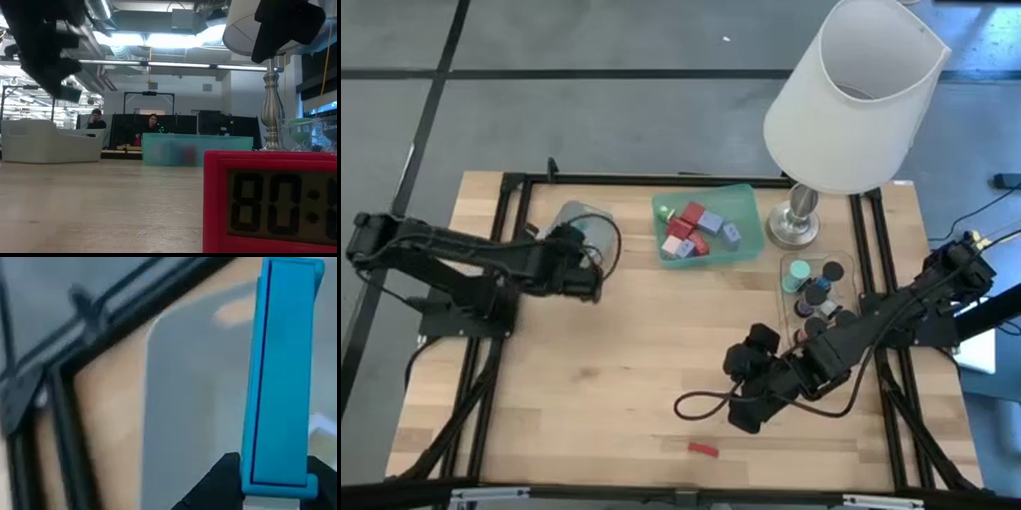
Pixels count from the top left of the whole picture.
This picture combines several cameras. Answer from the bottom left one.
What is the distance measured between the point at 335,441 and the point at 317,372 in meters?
0.058

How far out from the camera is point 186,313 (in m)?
0.244

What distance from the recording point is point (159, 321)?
246 millimetres

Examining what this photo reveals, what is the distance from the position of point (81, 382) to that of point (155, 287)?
0.115 meters

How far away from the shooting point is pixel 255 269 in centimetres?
33.5

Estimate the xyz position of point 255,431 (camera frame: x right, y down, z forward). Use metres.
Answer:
(0.019, 0.010, 0.082)

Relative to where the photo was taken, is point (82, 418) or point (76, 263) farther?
point (76, 263)

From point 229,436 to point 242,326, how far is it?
0.263 ft

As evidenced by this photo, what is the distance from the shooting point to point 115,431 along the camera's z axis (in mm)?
339

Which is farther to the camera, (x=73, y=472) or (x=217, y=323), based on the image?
(x=73, y=472)

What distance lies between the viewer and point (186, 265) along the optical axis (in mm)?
363

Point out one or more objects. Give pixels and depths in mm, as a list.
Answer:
- teal bar (281,365): 86 mm
- grey tray (204,376): 285 mm

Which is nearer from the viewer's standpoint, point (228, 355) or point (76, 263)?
point (228, 355)

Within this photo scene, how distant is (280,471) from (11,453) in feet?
1.086

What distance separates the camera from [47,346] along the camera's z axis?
1959 millimetres

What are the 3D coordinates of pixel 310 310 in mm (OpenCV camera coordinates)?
(34, -18, 90)

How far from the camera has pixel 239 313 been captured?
9.64 inches

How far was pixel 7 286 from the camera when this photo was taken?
7.831 ft
